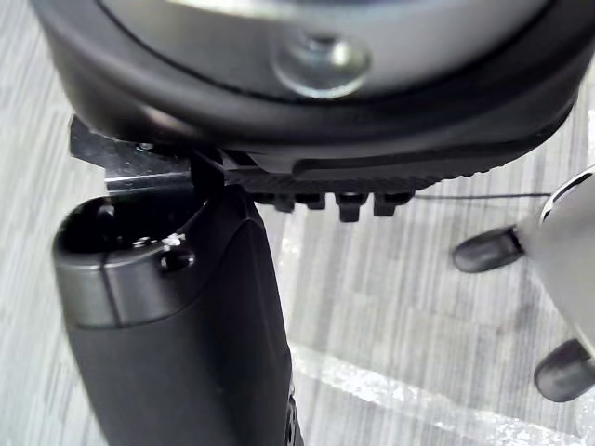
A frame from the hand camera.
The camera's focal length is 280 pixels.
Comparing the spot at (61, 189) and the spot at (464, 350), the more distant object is the spot at (61, 189).
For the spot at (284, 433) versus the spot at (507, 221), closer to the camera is the spot at (284, 433).
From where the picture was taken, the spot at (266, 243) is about 6.9 centimeters away.
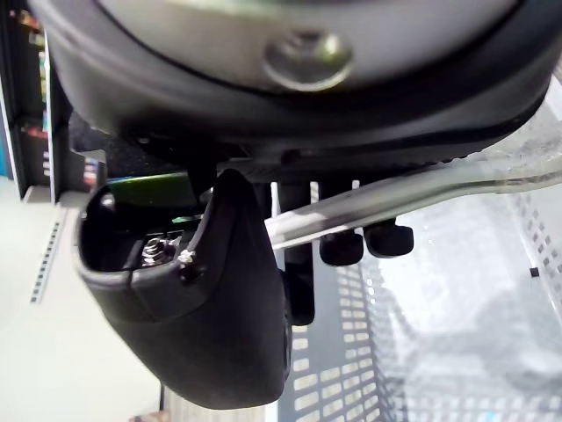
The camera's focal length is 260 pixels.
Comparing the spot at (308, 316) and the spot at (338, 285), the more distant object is the spot at (338, 285).
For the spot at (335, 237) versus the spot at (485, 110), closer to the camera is the spot at (485, 110).
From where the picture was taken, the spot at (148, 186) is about 5.5 centimeters away.
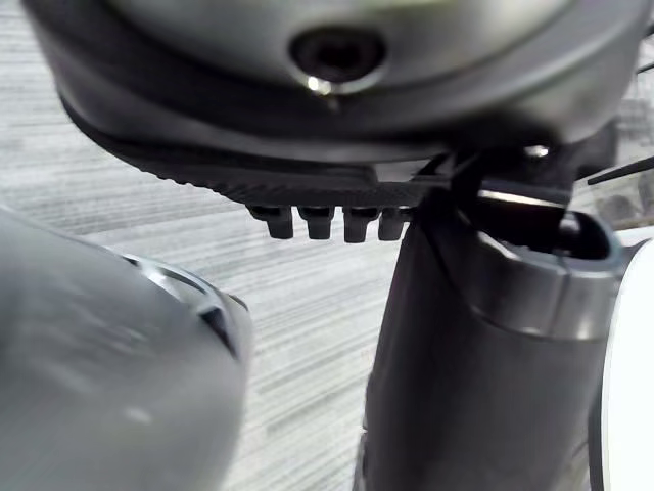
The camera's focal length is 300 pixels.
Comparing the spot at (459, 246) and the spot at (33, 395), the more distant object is the spot at (33, 395).
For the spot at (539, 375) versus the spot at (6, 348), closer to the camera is the spot at (539, 375).
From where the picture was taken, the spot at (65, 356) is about 20.0 centimeters away.
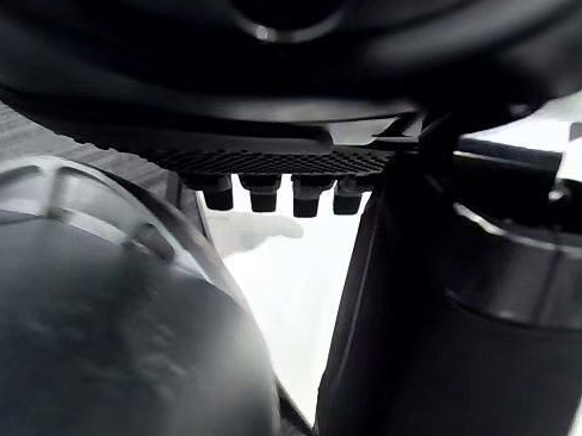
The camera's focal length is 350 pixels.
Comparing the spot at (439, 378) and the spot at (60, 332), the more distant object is the spot at (60, 332).
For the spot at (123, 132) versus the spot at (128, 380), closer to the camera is the spot at (123, 132).
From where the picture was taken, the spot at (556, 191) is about 5.4 centimeters away.
